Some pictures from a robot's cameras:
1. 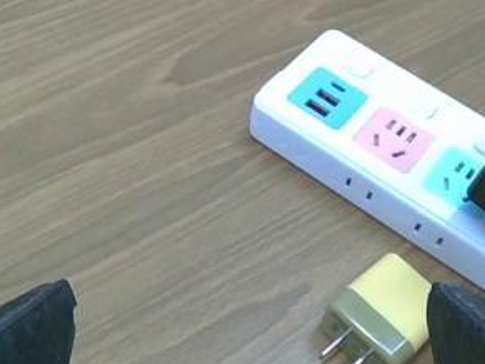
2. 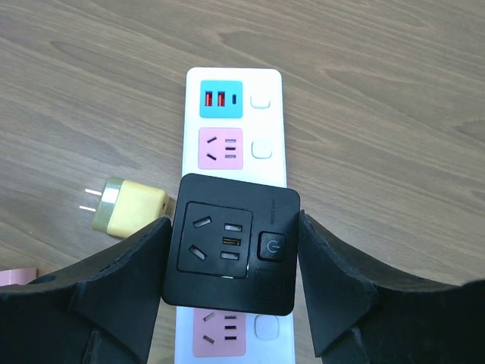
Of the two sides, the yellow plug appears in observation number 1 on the right.
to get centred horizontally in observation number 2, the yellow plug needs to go right.
